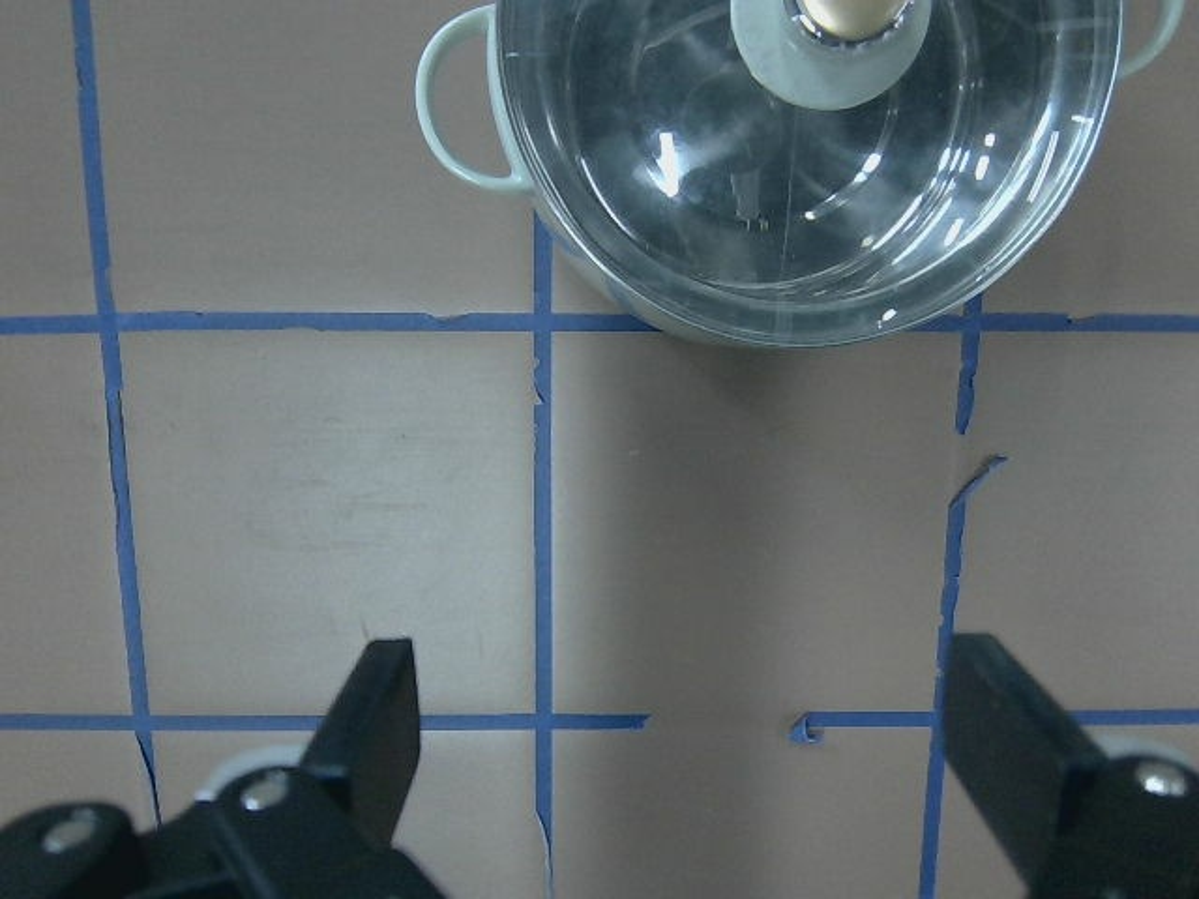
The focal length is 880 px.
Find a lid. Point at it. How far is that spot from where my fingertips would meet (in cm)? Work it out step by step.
Where the fingertips would meet: at (677, 659), depth ≈ 15.9 cm
Lid: at (752, 216), depth ≈ 43.5 cm
Forward = object depth - fingertip depth = 43.5 - 15.9 = 27.6 cm
Right of the fingertips ≈ 5.7 cm
Down from the fingertips ≈ -15.3 cm
Straight-line distance = √(forward² + right² + down²) = √(27.6² + 5.7² + (-15.3)²) = 32.1 cm
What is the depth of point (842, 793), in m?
0.535
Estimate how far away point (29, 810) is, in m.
0.527
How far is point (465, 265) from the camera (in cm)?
48.0
